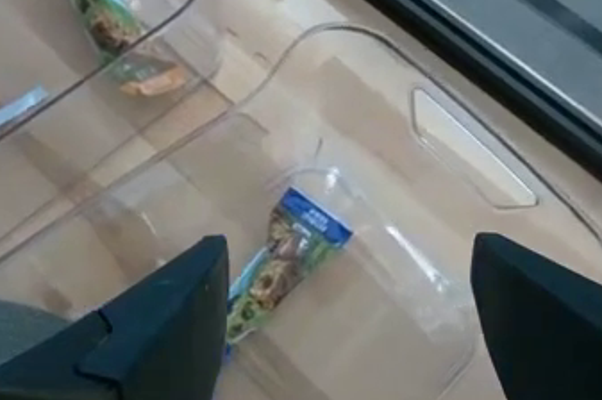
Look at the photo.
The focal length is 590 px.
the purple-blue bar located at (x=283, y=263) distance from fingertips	0.191 metres
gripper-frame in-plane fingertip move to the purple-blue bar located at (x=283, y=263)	0.025 metres to the left, 0.094 metres down
